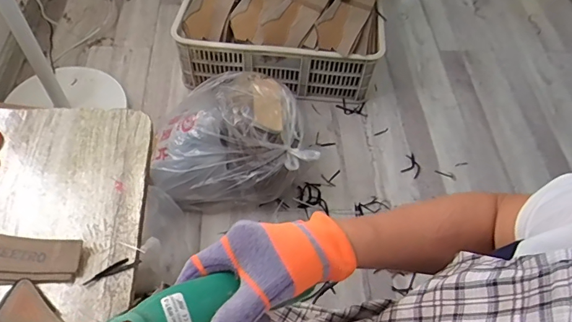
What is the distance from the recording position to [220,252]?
0.338m

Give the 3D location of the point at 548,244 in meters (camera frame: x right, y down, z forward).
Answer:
(0.178, 0.057, 0.293)

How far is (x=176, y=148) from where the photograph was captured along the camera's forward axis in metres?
1.023

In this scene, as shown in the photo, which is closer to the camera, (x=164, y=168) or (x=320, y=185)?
(x=164, y=168)

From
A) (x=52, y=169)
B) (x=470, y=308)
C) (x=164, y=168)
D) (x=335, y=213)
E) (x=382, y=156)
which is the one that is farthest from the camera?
(x=382, y=156)

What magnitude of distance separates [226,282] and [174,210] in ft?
2.495

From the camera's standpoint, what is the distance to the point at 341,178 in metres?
1.242

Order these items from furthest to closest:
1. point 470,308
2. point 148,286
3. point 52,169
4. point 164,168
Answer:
point 164,168 > point 148,286 > point 52,169 > point 470,308

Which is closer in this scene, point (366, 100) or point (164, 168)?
point (164, 168)

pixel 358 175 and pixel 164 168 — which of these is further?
pixel 358 175

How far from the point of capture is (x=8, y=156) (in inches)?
22.98

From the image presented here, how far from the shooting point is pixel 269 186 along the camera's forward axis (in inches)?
42.95

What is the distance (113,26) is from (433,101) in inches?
45.99

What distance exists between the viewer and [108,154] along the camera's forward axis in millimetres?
595

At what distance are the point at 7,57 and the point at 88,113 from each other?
0.898 m

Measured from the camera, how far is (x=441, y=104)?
146.9cm

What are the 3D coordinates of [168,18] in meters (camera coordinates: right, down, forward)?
(-0.437, -0.529, 1.603)

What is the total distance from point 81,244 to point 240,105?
0.570m

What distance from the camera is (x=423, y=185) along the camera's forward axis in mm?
1264

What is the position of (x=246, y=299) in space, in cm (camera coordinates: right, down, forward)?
(-2.9, 10.0, 31.4)

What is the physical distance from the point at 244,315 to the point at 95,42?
149.3 centimetres

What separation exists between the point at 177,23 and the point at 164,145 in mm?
449

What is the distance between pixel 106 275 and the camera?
1.639 ft
